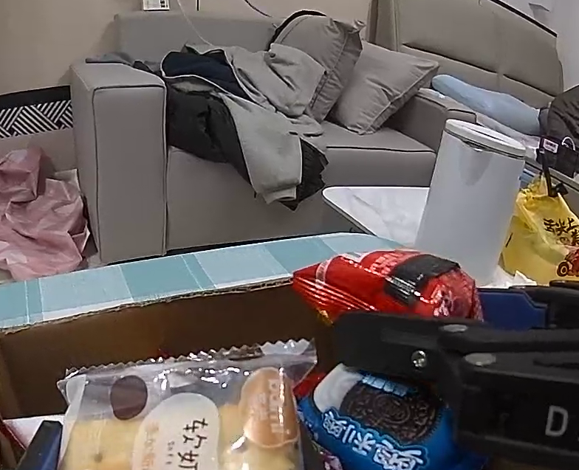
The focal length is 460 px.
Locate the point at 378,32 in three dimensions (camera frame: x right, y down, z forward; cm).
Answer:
(59.3, -122.2, 253.8)

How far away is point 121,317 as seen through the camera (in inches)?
7.80

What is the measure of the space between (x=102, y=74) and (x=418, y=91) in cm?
139.9

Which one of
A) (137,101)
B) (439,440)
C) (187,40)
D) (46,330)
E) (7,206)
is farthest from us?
(187,40)

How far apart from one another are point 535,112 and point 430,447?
2.92 m

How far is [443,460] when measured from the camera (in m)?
0.13

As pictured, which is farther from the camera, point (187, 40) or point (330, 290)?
point (187, 40)

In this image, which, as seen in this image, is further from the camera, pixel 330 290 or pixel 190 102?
pixel 190 102

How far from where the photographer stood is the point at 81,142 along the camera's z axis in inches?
59.41

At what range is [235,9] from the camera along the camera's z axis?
7.100ft

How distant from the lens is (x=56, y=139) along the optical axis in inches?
75.16

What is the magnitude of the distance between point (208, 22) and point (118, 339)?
2106 millimetres

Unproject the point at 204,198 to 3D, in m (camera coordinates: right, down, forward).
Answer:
(-0.280, -0.126, 1.511)

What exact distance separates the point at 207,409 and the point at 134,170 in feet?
4.37

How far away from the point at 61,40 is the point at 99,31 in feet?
0.60

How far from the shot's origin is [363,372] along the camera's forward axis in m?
0.15

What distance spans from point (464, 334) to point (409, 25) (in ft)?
9.19

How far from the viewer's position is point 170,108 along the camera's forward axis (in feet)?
4.41

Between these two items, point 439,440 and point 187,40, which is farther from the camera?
point 187,40

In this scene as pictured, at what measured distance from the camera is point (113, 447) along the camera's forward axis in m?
0.10

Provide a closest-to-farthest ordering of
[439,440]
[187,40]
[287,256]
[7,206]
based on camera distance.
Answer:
1. [439,440]
2. [287,256]
3. [7,206]
4. [187,40]

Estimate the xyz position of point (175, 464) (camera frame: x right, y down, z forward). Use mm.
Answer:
(-25, 53, 93)

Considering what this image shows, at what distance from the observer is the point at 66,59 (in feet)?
6.11
